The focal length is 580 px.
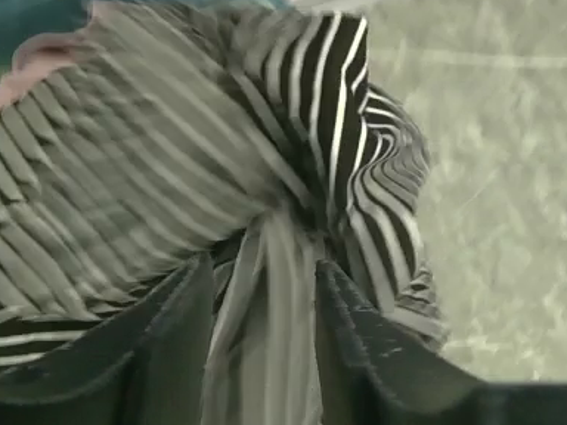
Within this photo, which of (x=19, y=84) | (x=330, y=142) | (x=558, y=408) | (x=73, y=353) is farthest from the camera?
(x=19, y=84)

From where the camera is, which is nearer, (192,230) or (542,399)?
(542,399)

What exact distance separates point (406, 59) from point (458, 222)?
0.135 metres

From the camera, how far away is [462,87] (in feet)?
1.539

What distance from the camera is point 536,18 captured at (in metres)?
0.498

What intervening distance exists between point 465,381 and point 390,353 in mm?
13

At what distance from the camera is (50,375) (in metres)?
0.075

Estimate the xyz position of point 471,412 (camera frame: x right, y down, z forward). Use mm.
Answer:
(13, 14, 41)

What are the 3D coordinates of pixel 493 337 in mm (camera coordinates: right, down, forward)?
(165, 98, 453)

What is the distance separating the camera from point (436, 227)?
0.449m

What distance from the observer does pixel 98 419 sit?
7.1 cm

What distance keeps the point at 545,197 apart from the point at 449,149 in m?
0.097

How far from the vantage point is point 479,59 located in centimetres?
47.6

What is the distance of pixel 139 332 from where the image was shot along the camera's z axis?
0.313 feet

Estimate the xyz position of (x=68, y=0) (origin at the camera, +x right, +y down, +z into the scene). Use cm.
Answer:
(-11.7, -11.5, 31.1)

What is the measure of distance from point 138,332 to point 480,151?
42.1 centimetres

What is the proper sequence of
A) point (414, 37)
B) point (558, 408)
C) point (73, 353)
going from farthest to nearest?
point (414, 37), point (73, 353), point (558, 408)

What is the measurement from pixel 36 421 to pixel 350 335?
2.21 inches

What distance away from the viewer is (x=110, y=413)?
2.99 inches

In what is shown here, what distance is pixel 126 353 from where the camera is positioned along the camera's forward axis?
0.281 feet

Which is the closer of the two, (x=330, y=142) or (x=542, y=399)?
(x=542, y=399)

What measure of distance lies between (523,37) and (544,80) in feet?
0.134
